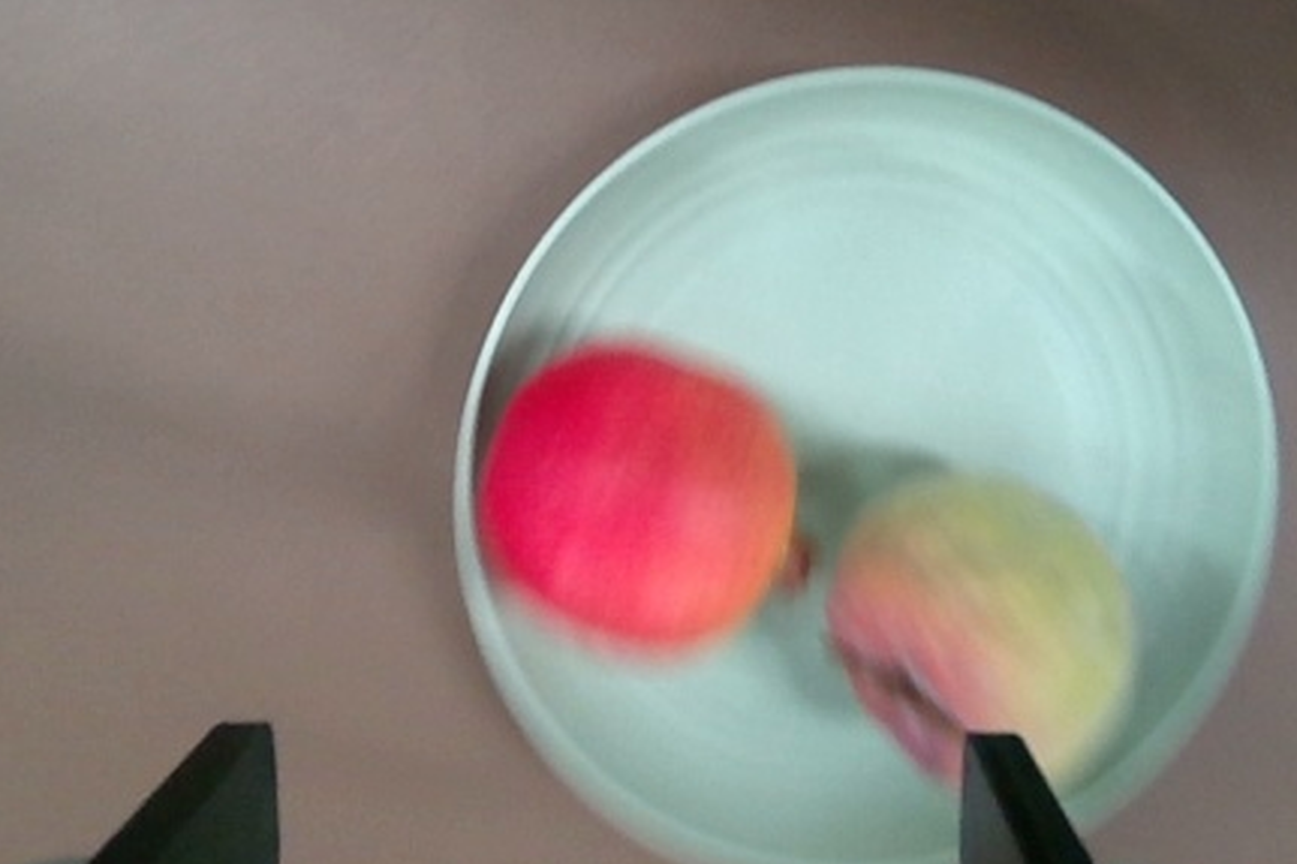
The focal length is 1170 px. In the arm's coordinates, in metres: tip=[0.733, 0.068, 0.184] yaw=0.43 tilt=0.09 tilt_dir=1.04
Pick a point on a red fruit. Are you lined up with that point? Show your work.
Red fruit: pixel (642, 477)
Where the gripper would land: (619, 566)
Offset right in the picture ≈ 0.006 m
Offset up in the picture ≈ 0.020 m
Picture right, in the arm's axes = (cos(yaw), sin(yaw)) = (cos(0.43), sin(0.43)) = (0.909, 0.417)
Picture up, in the arm's axes = (-sin(yaw), cos(yaw)) = (-0.417, 0.909)
Move = offset right × picture right + offset up × picture up = 0.006 × (0.909, 0.417) + 0.020 × (-0.417, 0.909) = (-0.003, 0.021) m
Goal = tip + move = (0.733, 0.068) + (-0.003, 0.021) = (0.730, 0.089) m
Length of the move = √((-0.003)² + 0.021²) = 0.021 m
Lined up (within 0.02 m)? 0.021 ≥ 0.02, so no
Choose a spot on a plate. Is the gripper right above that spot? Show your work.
Plate: pixel (910, 251)
Where the gripper would land: (619, 566)
Offset right in the picture ≈ 0.087 m
Offset up in the picture ≈ 0.071 m
Picture right, in the arm's axes = (cos(yaw), sin(yaw)) = (cos(0.43), sin(0.43)) = (0.909, 0.417)
Picture up, in the arm's axes = (-sin(yaw), cos(yaw)) = (-0.417, 0.909)
Move = offset right × picture right + offset up × picture up = 0.087 × (0.909, 0.417) + 0.071 × (-0.417, 0.909) = (0.049, 0.101) m
Goal = tip + move = (0.733, 0.068) + (0.049, 0.101) = (0.782, 0.169) m
Length of the move = √(0.049² + 0.101²) = 0.112 m
Lined up (within 0.02 m)? 0.112 ≥ 0.02, so no
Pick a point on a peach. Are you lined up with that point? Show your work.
Peach: pixel (976, 606)
Where the gripper would land: (619, 566)
Offset right in the picture ≈ 0.086 m
Offset up in the picture ≈ -0.015 m
Picture right, in the arm's axes = (cos(yaw), sin(yaw)) = (cos(0.43), sin(0.43)) = (0.909, 0.417)
Picture up, in the arm's axes = (-sin(yaw), cos(yaw)) = (-0.417, 0.909)
Move = offset right × picture right + offset up × picture up = 0.086 × (0.909, 0.417) + (-0.015) × (-0.417, 0.909) = (0.084, 0.022) m
Goal = tip + move = (0.733, 0.068) + (0.084, 0.022) = (0.817, 0.090) m
Length of the move = √(0.084² + 0.022²) = 0.087 m
Lined up (within 0.02 m)? 0.087 ≥ 0.02, so no
